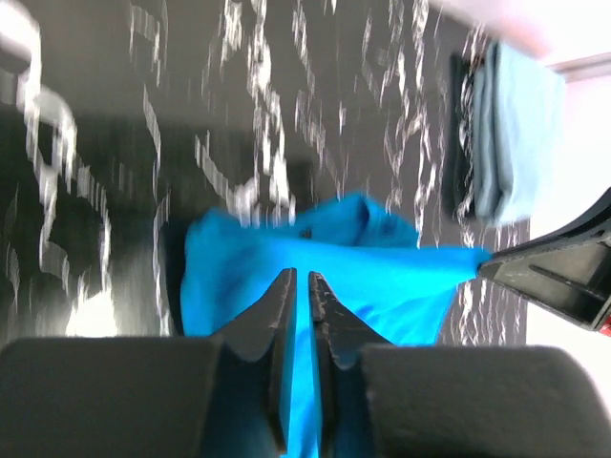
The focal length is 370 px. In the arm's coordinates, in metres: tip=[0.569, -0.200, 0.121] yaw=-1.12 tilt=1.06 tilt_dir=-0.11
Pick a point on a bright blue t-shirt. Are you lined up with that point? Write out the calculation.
Bright blue t-shirt: at (382, 272)
Where the gripper would land if lowered straight down: (192, 260)
Offset right in the image ≈ 0.107 m
Offset up in the image ≈ -0.011 m
Image right, in the arm's axes = (cos(yaw), sin(yaw)) = (cos(-1.12), sin(-1.12)) = (0.436, -0.900)
Image up, in the arm's axes = (-sin(yaw), cos(yaw)) = (0.900, 0.436)
Move = offset right × image right + offset up × image up = 0.107 × (0.436, -0.900) + (-0.011) × (0.900, 0.436) = (0.037, -0.101) m
Target = tip + move = (0.569, -0.200) + (0.037, -0.101) = (0.606, -0.301) m
Distance to move = √(0.037² + (-0.101)²) = 0.108 m
Lined up (within 0.02 m)? 0.108 ≥ 0.02, so no
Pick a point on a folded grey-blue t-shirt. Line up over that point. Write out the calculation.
Folded grey-blue t-shirt: at (511, 124)
Where the gripper would land if lowered straight down: (192, 260)
Offset right in the image ≈ 0.400 m
Offset up in the image ≈ 0.146 m
Image right, in the arm's axes = (cos(yaw), sin(yaw)) = (cos(-1.12), sin(-1.12)) = (0.436, -0.900)
Image up, in the arm's axes = (-sin(yaw), cos(yaw)) = (0.900, 0.436)
Move = offset right × image right + offset up × image up = 0.400 × (0.436, -0.900) + 0.146 × (0.900, 0.436) = (0.306, -0.296) m
Target = tip + move = (0.569, -0.200) + (0.306, -0.296) = (0.875, -0.496) m
Distance to move = √(0.306² + (-0.296)²) = 0.426 m
Lined up to begin with (within 0.02 m)? 0.426 ≥ 0.02, so no
